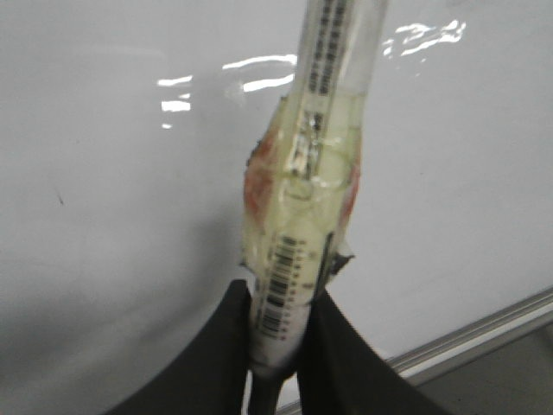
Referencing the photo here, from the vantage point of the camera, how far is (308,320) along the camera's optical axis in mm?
93

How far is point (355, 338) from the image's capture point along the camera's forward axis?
3.34 inches

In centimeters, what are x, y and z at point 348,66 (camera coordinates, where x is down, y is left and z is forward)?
(-2.3, -1.3, 7.8)

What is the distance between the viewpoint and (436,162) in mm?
190

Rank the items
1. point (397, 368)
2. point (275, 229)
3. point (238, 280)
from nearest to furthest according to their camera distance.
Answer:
point (275, 229)
point (238, 280)
point (397, 368)

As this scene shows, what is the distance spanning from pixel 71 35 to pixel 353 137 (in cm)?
9.9

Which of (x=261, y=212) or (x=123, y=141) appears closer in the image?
(x=261, y=212)

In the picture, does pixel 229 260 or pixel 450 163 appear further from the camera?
pixel 450 163

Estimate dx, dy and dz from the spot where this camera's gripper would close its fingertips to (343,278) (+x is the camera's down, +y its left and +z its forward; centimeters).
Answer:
(0.6, -3.0, 7.3)

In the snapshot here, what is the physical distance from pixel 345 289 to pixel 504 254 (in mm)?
91

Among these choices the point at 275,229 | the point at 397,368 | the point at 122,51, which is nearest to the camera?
the point at 275,229

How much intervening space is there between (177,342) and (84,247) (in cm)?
5.4

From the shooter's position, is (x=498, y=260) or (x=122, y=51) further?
(x=498, y=260)

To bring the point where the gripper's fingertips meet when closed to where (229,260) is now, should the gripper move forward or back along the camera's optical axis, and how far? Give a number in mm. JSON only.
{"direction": "forward", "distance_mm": 52}

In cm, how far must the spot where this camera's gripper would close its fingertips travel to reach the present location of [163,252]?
6.0

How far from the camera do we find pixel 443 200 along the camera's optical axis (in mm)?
197

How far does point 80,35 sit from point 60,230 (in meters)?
0.064

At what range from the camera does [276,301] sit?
9.1 centimetres

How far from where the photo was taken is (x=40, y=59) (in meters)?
0.131

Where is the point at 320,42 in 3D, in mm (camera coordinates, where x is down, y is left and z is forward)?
(-27, -8, 78)

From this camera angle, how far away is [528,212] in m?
0.217

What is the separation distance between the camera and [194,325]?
0.171 metres

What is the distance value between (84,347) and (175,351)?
34 mm

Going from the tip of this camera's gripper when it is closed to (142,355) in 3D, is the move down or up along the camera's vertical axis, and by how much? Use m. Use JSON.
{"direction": "down", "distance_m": 0.031}

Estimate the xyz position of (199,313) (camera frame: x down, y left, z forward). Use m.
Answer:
(0.049, 0.031, 0.170)

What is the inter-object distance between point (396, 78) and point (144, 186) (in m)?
0.107

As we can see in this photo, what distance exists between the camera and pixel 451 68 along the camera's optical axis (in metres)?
0.180
